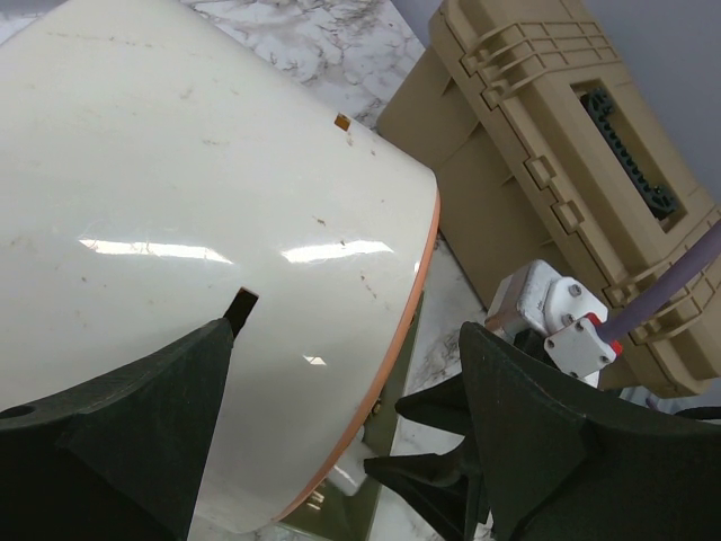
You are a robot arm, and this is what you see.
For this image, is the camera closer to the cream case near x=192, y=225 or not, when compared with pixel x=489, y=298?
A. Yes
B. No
A. Yes
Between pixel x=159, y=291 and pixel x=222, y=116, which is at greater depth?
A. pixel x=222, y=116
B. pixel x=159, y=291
A. pixel x=222, y=116
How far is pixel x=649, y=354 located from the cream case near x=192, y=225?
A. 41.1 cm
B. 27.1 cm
A. 41.1 cm
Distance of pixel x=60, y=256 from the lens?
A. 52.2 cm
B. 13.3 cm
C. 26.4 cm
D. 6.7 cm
B. 13.3 cm
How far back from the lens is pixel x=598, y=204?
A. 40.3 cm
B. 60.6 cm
A. 40.3 cm
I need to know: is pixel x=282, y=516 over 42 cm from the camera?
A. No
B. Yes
A. No
